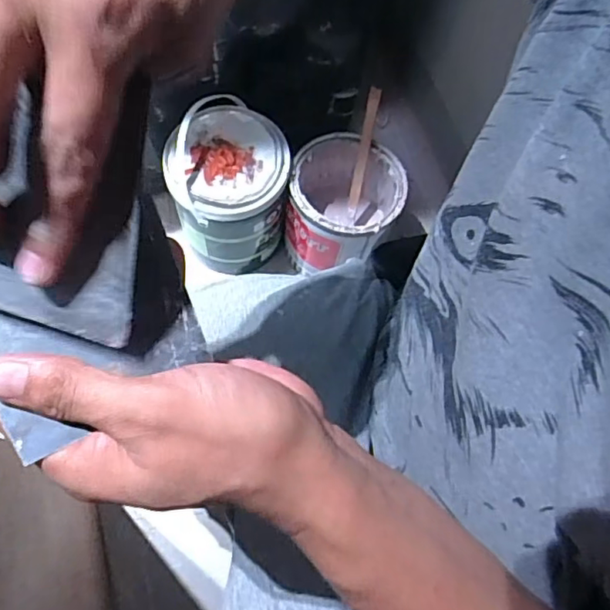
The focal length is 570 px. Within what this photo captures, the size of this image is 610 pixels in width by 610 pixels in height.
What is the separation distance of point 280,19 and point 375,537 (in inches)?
25.82

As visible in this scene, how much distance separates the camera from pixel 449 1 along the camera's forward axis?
0.741 meters

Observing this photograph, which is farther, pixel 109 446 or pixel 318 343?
pixel 318 343

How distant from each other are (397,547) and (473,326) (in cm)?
14.5

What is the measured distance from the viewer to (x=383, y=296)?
20.03 inches

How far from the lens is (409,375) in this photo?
40.4cm

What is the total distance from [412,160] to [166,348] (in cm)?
84.1

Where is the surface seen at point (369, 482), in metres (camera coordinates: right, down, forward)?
(0.027, 0.073, 0.245)

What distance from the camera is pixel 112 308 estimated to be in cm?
21.0

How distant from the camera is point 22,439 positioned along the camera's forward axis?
21.1 centimetres

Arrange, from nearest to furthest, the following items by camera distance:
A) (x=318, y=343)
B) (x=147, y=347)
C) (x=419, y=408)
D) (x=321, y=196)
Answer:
(x=147, y=347) < (x=419, y=408) < (x=318, y=343) < (x=321, y=196)

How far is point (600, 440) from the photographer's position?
0.287 metres

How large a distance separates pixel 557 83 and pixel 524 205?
0.204 ft

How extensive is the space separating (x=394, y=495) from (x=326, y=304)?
241mm

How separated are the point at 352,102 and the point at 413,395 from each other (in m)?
0.631

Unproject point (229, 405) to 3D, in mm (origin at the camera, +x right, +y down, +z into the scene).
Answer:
(-28, 36, 208)

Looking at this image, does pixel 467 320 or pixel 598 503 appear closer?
pixel 598 503

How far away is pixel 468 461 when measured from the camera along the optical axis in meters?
0.358

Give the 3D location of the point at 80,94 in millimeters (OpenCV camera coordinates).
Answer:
(-67, -63, 162)

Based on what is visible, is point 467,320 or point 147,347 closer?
point 147,347

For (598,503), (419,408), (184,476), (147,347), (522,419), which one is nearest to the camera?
(184,476)

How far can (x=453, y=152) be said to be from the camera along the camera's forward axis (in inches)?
38.49

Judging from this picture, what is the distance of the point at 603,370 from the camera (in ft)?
0.953
